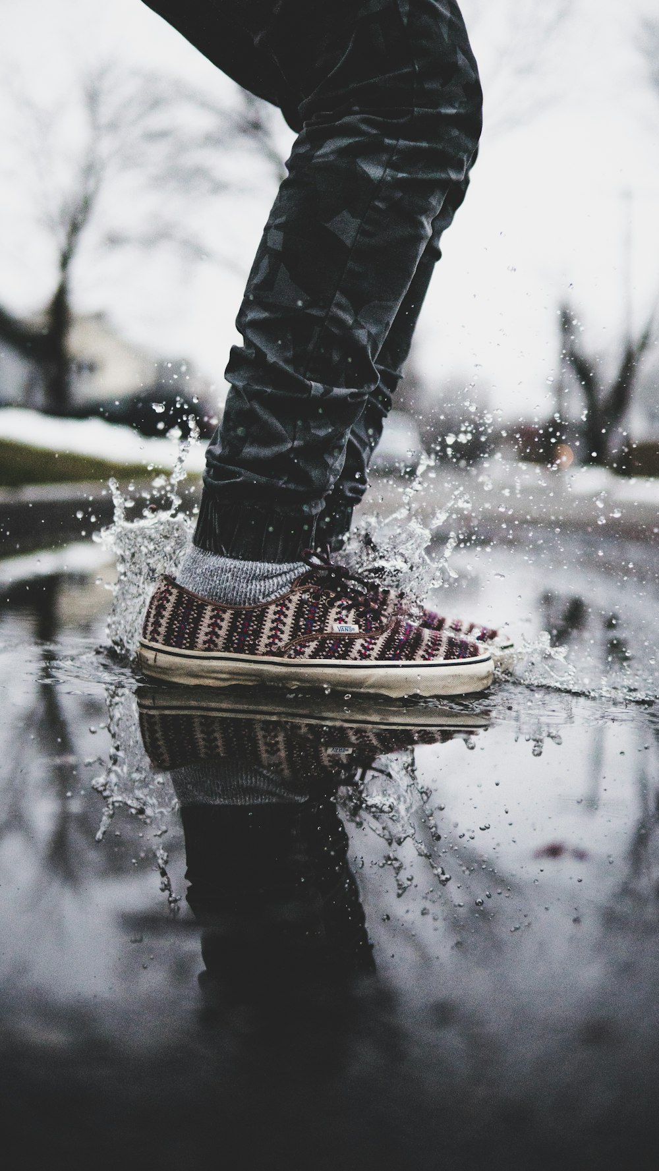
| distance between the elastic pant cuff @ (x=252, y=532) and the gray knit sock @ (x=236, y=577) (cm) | 4.0 |
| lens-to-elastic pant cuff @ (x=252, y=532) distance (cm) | 100.6 |
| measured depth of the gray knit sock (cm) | 101.2 |
